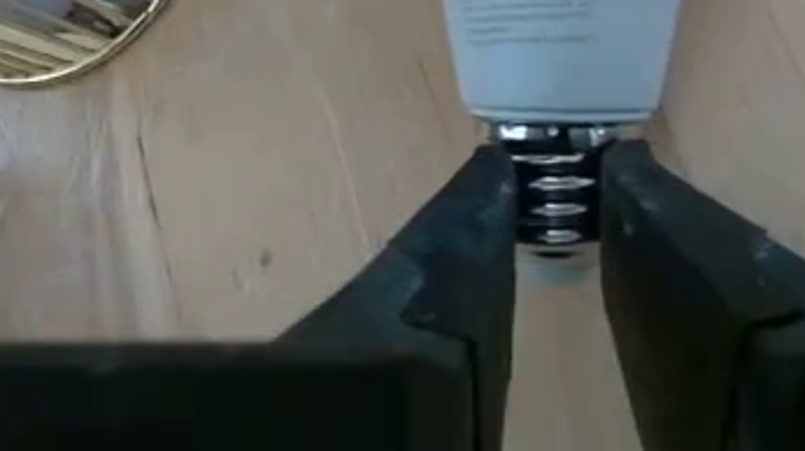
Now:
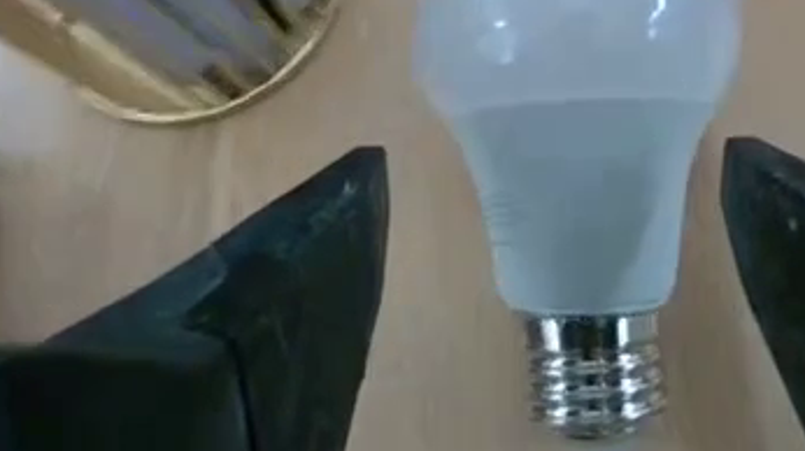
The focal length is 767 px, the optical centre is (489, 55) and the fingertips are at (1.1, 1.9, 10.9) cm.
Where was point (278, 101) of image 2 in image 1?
[161, 29]
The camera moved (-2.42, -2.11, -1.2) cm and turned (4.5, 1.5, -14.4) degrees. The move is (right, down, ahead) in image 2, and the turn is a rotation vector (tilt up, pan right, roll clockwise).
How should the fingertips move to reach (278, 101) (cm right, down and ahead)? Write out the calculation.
Same point in image 1: (161, 29)
Lens distortion: small
Without the rotation = (161, 29) rotated by (-4.5, -1.5, 14.4) degrees = (148, 5)
Disparity in x = 148 − 278 = -130 px
Pixels from centre = 148 − 489 = -341 px
Depth = (focal length × move right − pixels from centre × move ahead) ÷ disparity = (767 × (-2.42) − (-341) × (-1.2)) ÷ (-130) = (-1856.14 − 409.2) ÷ (-130) = -2265.34 ÷ (-130) = 17.4 cm
Right of the camera = (x − centre x) × depth ÷ focal length = (278 − 489) × 17.4 ÷ 767 = -4.8 cm
Down from the camera = (y − centre y) × depth ÷ focal length = (101 − 55) × 17.4 ÷ 767 = 1.0 cm
Offset = (right, down, depth) − fingertips = (-4.8, 1.0, 17.4) − (1.1, 1.9, 10.9) = (-5.9, -0.9, 6.5) cm
Between the fingers? no
